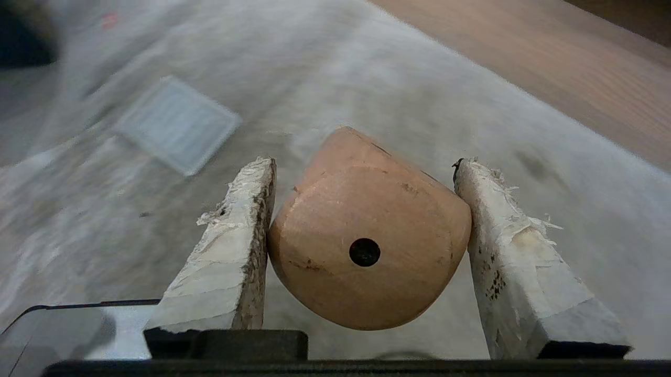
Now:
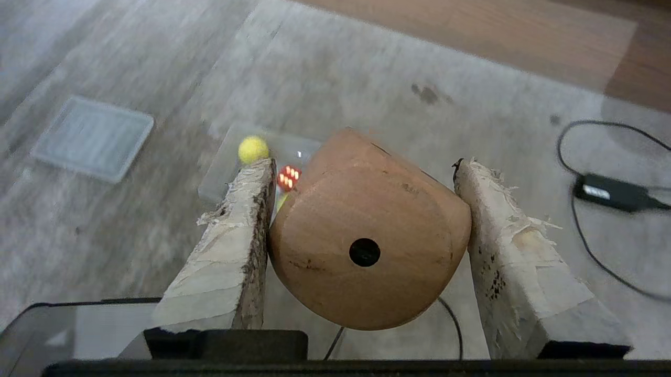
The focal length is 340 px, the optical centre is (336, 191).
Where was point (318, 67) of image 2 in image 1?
[419, 103]
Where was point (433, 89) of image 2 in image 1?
[541, 160]
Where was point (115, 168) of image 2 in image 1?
[191, 160]
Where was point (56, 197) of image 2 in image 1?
[131, 175]
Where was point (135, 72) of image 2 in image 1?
[230, 64]
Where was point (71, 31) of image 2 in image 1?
[178, 7]
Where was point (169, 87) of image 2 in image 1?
[260, 88]
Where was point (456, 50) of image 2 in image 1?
[577, 121]
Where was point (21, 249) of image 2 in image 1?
[89, 218]
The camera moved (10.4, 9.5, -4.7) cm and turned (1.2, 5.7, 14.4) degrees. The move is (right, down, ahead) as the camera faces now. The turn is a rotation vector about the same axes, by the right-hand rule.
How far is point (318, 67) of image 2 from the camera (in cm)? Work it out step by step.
Match in image 1: (419, 103)
Lens distortion: small
With the camera's turn undone = (419, 103) rotated by (-1.2, -5.7, -14.4) degrees = (361, 99)
Disparity in x = 361 - 318 = 43 px
Pixels from centre = 361 - 336 = 25 px
Depth = (focal length * move right - pixels from centre * move ahead) / disparity = (340 * 10.4 - 25 * (-4.7)) / 43 = (3536 - (-117.5)) / 43 = 3653.5 / 43 = 85.0 cm
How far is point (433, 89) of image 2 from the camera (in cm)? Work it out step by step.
Match in image 1: (541, 160)
Lens distortion: small
With the camera's turn undone = (541, 160) rotated by (-1.2, -5.7, -14.4) degrees = (485, 125)
Disparity in x = 485 - 433 = 52 px
Pixels from centre = 485 - 336 = 149 px
Depth = (focal length * move right - pixels from centre * move ahead) / disparity = (340 * 10.4 - 149 * (-4.7)) / 52 = (3536 - (-700.3)) / 52 = 4236.3 / 52 = 81.5 cm
